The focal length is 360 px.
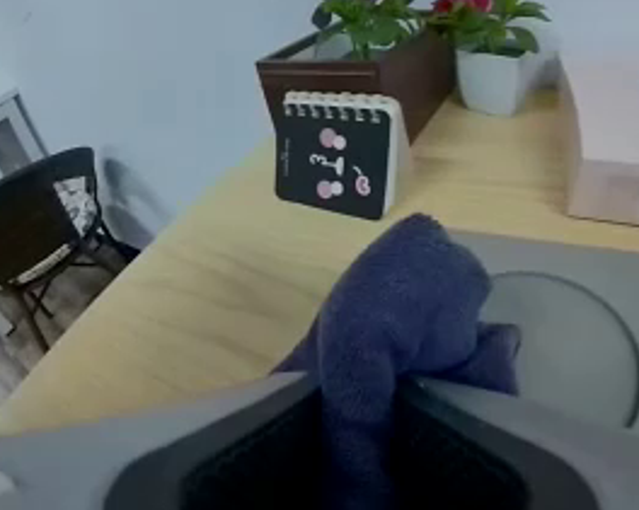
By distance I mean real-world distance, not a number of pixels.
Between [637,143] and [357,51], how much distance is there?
229 mm

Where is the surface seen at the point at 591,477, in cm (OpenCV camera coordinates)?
(4.5, 4.1, 5.0)

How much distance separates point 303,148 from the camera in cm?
27.9

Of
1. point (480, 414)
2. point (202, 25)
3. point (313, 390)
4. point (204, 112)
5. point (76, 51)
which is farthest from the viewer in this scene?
point (76, 51)

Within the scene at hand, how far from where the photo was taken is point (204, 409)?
0.275ft

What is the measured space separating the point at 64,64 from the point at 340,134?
3.177ft

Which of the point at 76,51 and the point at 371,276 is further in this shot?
the point at 76,51

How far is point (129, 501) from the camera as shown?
5.3cm

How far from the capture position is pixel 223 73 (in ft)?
1.892

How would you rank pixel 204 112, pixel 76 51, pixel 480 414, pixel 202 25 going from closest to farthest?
pixel 480 414, pixel 202 25, pixel 204 112, pixel 76 51

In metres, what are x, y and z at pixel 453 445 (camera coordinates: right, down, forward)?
(0.028, 0.043, 0.074)

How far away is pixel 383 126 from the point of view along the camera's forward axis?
0.777ft

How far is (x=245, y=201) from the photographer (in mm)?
317

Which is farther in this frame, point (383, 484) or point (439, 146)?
point (439, 146)

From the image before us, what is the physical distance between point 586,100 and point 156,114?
800 millimetres

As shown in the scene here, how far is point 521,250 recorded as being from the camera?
153 mm

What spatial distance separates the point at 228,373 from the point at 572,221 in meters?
0.240

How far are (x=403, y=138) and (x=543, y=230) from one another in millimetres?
118

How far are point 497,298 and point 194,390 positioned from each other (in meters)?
0.164

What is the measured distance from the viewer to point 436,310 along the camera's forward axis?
0.338 ft

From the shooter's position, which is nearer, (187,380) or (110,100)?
(187,380)

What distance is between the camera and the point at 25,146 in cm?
118.9

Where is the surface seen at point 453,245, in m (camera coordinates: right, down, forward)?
(0.041, -0.002, 0.108)
